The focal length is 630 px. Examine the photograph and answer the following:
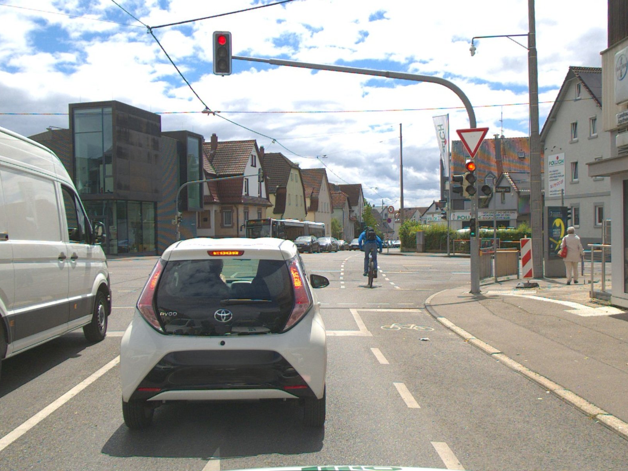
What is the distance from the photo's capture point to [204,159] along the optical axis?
63.9 metres

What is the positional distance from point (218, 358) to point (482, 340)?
211 inches

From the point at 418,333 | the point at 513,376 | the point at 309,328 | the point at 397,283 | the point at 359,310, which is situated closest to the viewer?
the point at 309,328

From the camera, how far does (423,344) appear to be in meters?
9.09

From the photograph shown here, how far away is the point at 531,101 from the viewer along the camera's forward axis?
2326 centimetres

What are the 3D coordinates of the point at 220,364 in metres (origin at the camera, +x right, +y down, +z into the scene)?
(-0.68, 0.90, 4.63)

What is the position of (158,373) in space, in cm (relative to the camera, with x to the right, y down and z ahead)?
(-114, 97, 466)

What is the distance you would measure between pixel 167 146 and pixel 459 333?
138 feet

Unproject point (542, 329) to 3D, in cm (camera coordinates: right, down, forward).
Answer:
(355, 139, 983)

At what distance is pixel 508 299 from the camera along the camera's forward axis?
13600mm

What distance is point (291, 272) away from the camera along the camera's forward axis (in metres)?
5.02

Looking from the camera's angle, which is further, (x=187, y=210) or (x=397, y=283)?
(x=187, y=210)

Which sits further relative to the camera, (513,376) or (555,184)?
(555,184)

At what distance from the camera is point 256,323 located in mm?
4807

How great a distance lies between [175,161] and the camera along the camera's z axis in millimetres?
50419

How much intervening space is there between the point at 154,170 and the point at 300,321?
142 feet

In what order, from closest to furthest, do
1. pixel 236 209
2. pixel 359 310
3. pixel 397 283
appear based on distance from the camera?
1. pixel 359 310
2. pixel 397 283
3. pixel 236 209

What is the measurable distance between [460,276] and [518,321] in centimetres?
1382

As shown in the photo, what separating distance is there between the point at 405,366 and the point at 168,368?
355cm

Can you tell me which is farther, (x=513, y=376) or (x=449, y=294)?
(x=449, y=294)

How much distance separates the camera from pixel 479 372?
7222mm

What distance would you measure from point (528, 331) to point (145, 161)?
39295 mm

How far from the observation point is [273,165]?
7833 cm
